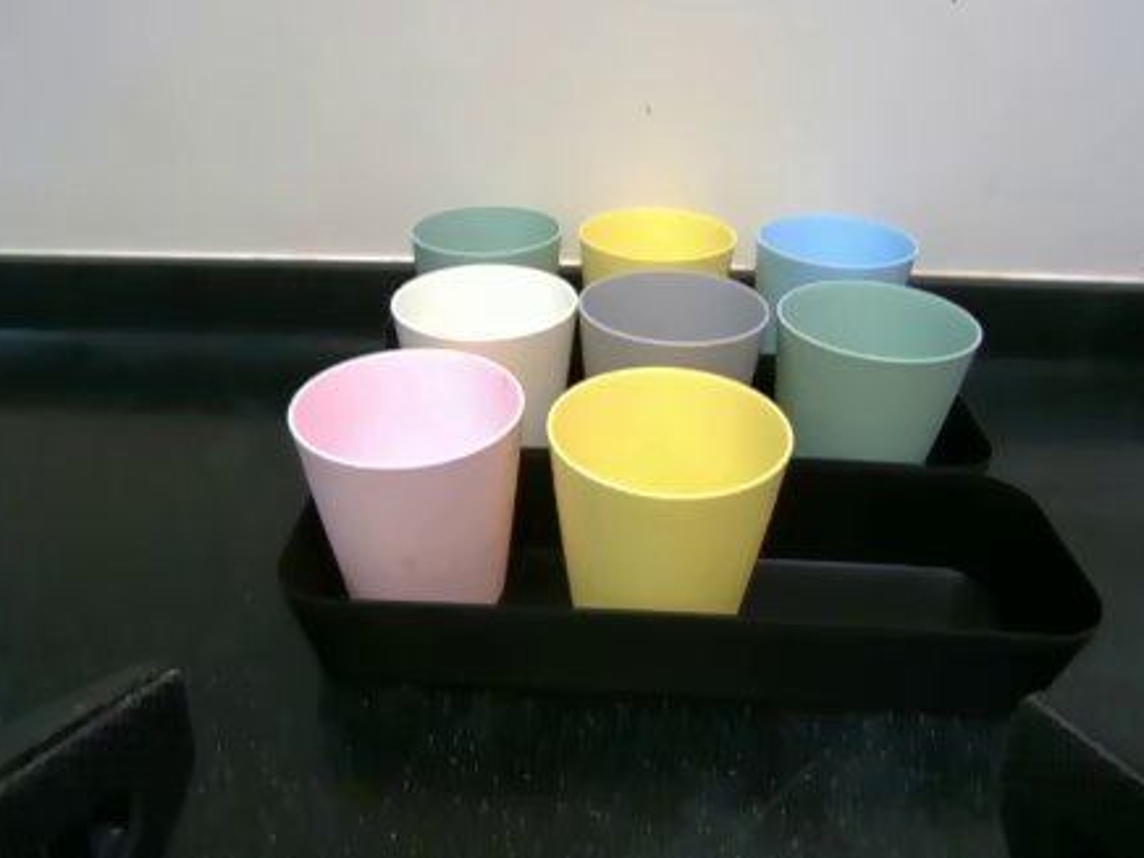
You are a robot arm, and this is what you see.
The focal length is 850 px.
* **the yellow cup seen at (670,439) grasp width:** 0.07 metres
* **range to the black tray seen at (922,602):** 0.34 metres
